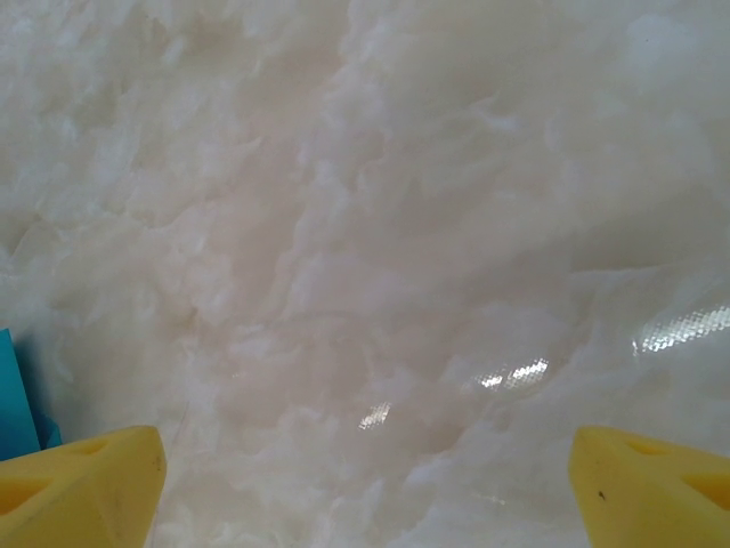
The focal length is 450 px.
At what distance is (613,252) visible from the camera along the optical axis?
0.130 meters

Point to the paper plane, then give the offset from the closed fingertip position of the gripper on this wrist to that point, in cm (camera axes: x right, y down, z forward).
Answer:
(11, 394), offset (-16.6, 1.9, 11.4)

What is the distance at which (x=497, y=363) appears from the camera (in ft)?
0.457

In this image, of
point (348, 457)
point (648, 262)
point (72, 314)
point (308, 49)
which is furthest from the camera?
point (72, 314)

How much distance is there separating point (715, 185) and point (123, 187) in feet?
0.754

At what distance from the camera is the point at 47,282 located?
226 millimetres

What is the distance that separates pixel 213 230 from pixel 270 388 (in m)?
0.070

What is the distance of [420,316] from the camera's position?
15.0 cm

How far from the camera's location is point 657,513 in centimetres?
6.7

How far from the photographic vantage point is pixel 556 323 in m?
0.134

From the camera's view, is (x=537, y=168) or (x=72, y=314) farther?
(x=72, y=314)

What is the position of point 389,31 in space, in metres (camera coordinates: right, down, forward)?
(0.009, -0.092, 0.166)

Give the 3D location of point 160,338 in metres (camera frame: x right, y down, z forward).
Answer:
(-0.089, 0.026, 0.193)

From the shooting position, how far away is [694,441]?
118 mm

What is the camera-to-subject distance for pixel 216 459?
0.577ft

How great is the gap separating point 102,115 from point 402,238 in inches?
6.82

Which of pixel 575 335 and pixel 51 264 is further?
pixel 51 264

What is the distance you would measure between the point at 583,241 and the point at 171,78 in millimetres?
190
